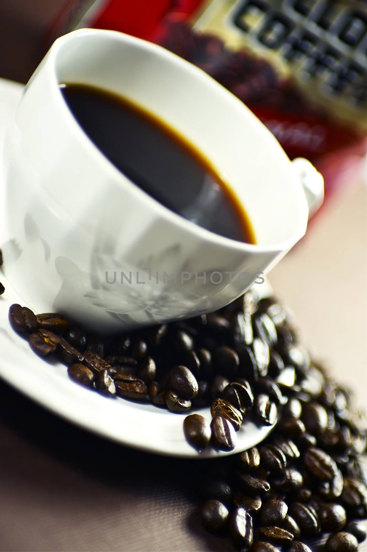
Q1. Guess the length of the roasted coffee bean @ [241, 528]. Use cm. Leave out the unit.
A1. 1.0

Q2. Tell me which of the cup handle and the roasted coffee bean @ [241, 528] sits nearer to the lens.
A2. roasted coffee bean

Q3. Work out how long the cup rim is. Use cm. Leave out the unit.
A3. 7.3

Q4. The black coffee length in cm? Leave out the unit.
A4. 7.4

